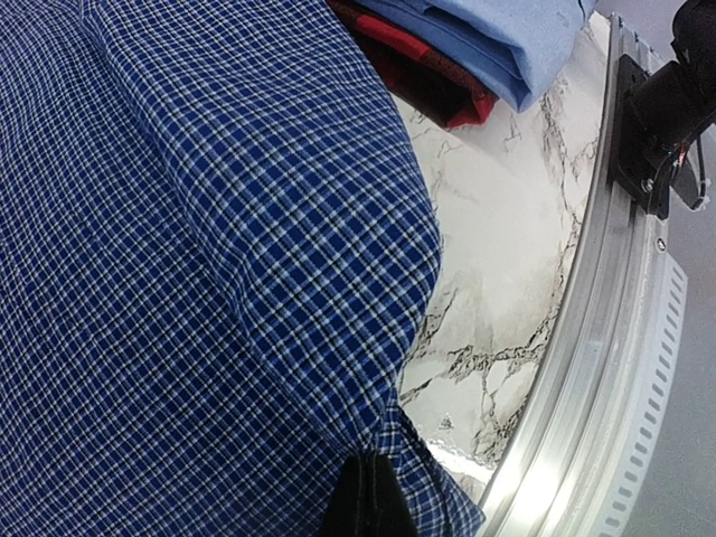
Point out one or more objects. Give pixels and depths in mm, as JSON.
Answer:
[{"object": "red cloth", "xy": [448, 94], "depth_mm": 184}, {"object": "aluminium rail", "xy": [571, 370], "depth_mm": 182}, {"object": "light blue shirt", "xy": [503, 34], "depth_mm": 131}]

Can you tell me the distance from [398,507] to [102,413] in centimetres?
12.3

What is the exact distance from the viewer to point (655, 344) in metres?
0.206

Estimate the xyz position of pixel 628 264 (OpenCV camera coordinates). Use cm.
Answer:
(17.8, -0.8, 21.3)

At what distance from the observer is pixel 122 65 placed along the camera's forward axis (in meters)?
0.126

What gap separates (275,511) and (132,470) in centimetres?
5.9

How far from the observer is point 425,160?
186 mm

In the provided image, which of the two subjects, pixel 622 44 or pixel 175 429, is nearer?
pixel 175 429

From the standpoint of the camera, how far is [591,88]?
251 millimetres

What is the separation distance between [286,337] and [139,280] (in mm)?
73

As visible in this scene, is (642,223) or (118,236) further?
(642,223)

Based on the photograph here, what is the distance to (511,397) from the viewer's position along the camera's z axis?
16.8cm

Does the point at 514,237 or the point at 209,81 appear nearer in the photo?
the point at 209,81

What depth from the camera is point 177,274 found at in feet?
0.455

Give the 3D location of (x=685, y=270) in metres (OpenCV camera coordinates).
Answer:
(0.264, -0.005, 0.234)

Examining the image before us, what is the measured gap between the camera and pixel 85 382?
0.391ft

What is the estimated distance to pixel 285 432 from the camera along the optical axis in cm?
13.4

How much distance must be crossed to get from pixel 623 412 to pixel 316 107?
0.785 ft
